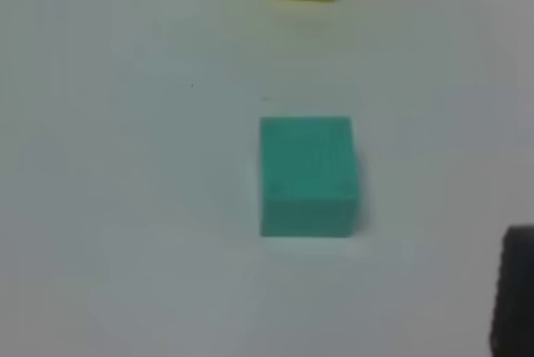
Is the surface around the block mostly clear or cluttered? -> Mostly clear
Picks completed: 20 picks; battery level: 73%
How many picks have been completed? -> 20 picks have been completed.
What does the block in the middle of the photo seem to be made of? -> It looks like smooth plastic or painted wood, though the blur makes it hard to be sure.
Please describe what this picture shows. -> A slightly blurry view of a teal-green block on a pale, plain surface, with a bit of something yellow at the top edge and a dark object at the right edge.
To grasp the teal-green cube at pixel (306, 174), what opening width is needed? -> 4.3 centimeters
